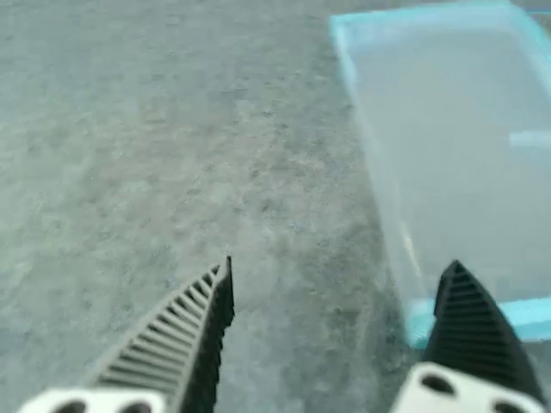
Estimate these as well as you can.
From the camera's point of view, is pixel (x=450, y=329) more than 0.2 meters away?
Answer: Nope.
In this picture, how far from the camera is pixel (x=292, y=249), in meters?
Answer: Roughly 0.210 meters.
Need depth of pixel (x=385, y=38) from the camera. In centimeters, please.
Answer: Roughly 28.4 centimeters.
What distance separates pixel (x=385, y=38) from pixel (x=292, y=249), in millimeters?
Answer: Roughly 179 millimeters.
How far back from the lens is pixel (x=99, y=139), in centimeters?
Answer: Roughly 26.4 centimeters.
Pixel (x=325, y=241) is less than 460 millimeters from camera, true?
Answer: Yep.
